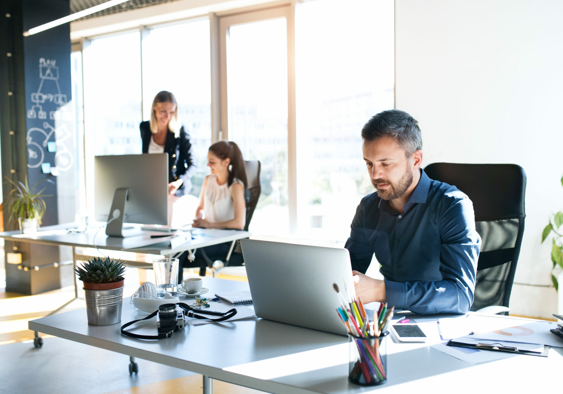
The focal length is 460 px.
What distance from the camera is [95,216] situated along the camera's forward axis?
301 cm

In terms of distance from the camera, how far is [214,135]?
4.77 metres

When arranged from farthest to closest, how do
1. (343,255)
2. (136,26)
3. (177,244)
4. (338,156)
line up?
(136,26), (338,156), (177,244), (343,255)

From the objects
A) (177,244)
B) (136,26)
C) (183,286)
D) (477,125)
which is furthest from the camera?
(136,26)

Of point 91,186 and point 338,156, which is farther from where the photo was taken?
point 91,186

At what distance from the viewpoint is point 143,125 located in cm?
399

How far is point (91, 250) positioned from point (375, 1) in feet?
10.1

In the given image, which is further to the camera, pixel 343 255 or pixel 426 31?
pixel 426 31

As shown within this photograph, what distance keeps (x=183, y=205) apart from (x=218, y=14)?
2.02 m

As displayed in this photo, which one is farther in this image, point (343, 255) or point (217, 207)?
point (217, 207)

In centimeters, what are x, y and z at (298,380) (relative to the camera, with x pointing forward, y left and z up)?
(89, -3, -36)

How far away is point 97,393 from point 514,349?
1.97 metres

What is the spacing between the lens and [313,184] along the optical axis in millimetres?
4406

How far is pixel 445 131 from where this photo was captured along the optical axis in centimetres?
349

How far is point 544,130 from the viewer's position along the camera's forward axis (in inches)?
125

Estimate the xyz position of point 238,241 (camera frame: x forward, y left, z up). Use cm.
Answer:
(332, 31, -32)

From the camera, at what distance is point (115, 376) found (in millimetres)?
2438

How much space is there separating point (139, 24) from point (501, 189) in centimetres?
452

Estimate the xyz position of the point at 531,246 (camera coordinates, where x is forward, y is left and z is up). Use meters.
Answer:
(3.26, -1.77, -0.35)

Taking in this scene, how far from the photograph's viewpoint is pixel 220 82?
4.73m

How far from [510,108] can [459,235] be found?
227 centimetres

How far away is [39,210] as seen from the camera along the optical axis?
409 cm

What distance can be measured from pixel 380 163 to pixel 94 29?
4.90 m
